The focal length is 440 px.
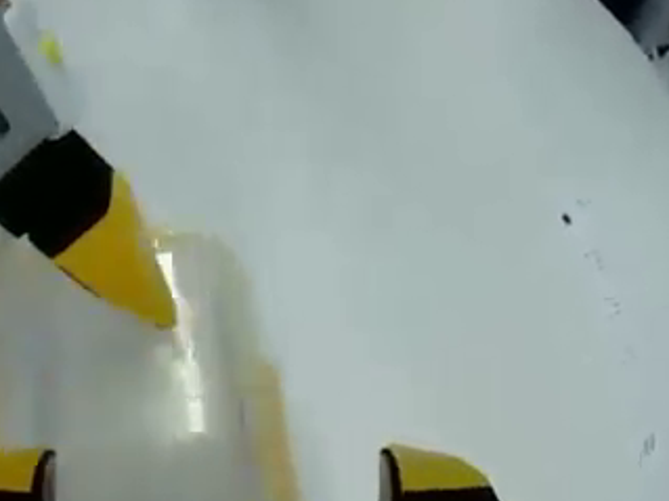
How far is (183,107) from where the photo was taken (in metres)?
0.293

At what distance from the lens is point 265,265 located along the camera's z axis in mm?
257

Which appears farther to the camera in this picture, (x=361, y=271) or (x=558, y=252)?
(x=558, y=252)

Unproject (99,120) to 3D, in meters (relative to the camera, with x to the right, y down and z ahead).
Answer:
(-0.160, -0.093, 0.269)

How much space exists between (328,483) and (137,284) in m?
0.170

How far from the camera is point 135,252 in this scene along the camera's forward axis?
94 mm

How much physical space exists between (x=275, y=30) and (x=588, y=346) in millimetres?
371

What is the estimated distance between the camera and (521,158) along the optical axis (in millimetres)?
373

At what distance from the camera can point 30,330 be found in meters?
0.198

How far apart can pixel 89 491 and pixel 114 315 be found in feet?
0.323

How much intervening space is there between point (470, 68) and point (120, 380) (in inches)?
16.44

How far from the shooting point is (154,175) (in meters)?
0.262

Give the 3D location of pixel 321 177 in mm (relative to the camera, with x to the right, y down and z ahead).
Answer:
(-8, -49, 298)

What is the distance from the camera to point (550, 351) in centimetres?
29.2

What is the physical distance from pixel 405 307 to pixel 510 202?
0.142 metres

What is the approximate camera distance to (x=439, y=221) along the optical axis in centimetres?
31.0

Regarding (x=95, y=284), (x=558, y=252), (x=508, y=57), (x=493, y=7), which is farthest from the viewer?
(x=493, y=7)

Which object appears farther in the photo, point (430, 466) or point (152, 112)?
point (152, 112)

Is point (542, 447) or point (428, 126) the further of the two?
point (428, 126)

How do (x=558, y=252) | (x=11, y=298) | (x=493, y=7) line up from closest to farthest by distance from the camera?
(x=11, y=298) < (x=558, y=252) < (x=493, y=7)

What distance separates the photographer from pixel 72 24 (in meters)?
0.307

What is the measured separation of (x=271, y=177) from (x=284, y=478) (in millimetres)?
184

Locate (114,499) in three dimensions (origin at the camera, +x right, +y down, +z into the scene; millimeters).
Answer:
(-101, 128, 177)
